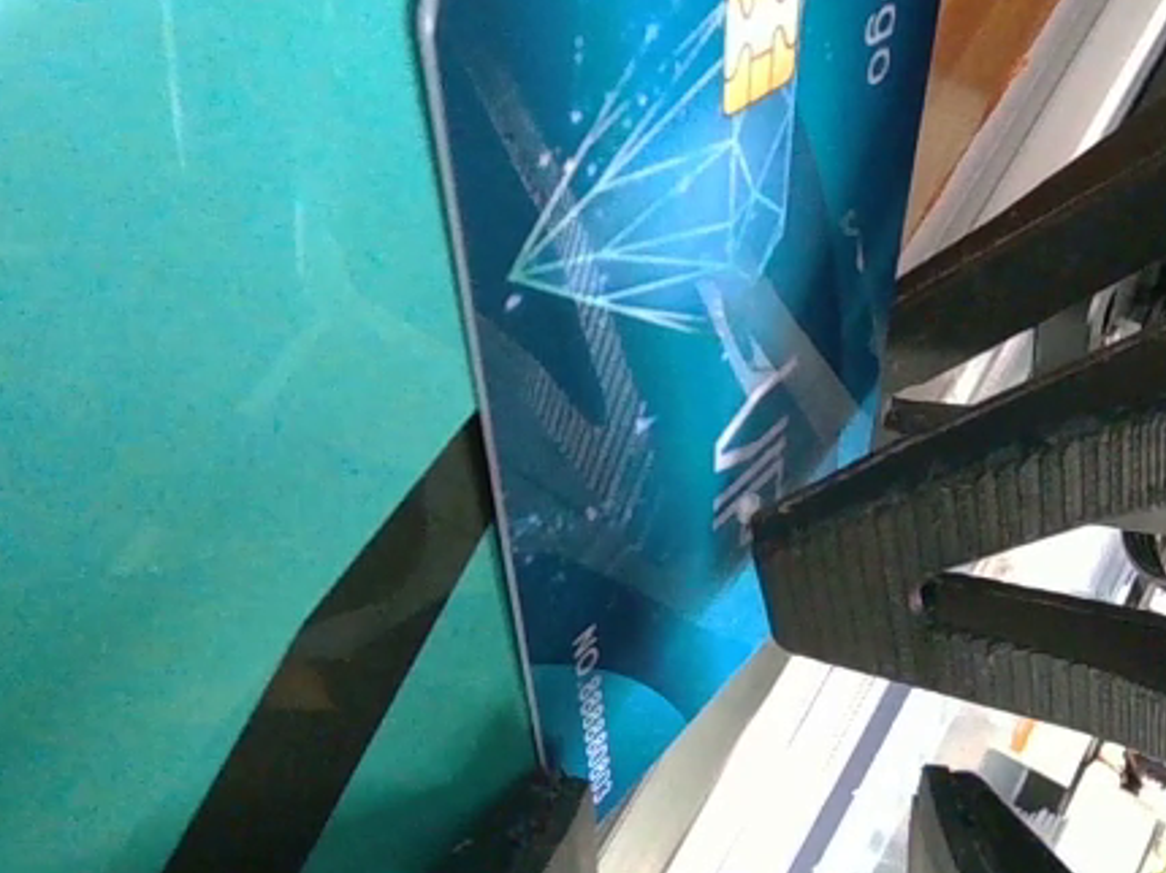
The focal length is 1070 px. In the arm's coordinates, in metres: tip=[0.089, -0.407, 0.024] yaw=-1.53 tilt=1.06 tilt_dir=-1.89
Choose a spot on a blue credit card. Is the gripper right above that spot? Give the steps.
Blue credit card: at (676, 71)
Spot straight below the gripper: (595, 736)
Offset right in the picture: about 0.014 m
Offset up in the picture: about 0.060 m
Picture right, in the arm's axes = (cos(yaw), sin(yaw)) = (cos(-1.53), sin(-1.53)) = (0.041, -0.999)
Picture up, in the arm's axes = (-sin(yaw), cos(yaw)) = (0.999, 0.041)
Move = offset right * picture right + offset up * picture up = 0.014 * (0.041, -0.999) + 0.060 * (0.999, 0.041) = (0.061, -0.012) m
Target = tip + move = (0.089, -0.407) + (0.061, -0.012) = (0.150, -0.419) m
Length of the move = sqrt(0.061^2 + (-0.012)^2) = 0.062 m
Lined up (within 0.02 m)? 0.062 >= 0.02, so no
